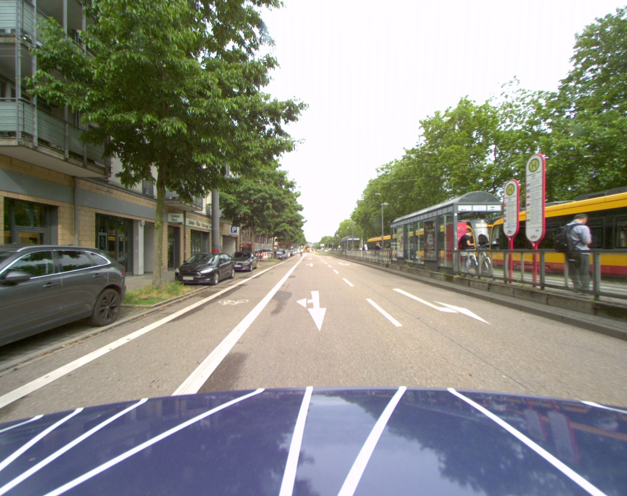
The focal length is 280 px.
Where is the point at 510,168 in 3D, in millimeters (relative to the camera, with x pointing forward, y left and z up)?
(31323, -22180, 8909)

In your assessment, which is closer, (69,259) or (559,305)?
(69,259)

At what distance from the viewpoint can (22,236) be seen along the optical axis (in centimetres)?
890

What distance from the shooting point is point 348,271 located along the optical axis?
66.1 ft

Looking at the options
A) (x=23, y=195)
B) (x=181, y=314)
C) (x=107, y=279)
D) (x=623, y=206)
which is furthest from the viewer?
(x=623, y=206)

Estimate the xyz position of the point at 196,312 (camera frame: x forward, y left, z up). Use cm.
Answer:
(758, 324, -177)

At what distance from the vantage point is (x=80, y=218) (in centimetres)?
1065

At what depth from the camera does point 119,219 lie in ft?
44.2

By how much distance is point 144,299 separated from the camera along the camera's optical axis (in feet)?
27.7

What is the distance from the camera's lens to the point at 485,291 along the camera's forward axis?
8258mm

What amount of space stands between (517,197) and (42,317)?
10.5 meters

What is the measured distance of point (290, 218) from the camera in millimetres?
36433

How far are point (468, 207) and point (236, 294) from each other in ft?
30.8

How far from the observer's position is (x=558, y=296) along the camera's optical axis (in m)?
5.96

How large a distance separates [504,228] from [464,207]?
2.77 m

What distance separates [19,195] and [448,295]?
46.0ft

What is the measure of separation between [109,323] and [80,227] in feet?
24.0

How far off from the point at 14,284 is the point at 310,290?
28.6ft

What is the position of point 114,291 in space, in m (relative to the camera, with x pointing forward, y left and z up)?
(5.87, 4.28, -0.92)

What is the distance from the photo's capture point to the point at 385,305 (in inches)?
319

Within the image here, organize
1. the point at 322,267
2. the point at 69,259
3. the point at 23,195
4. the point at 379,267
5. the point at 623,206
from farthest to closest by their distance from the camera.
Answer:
1. the point at 322,267
2. the point at 379,267
3. the point at 623,206
4. the point at 23,195
5. the point at 69,259

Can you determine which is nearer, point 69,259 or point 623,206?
point 69,259
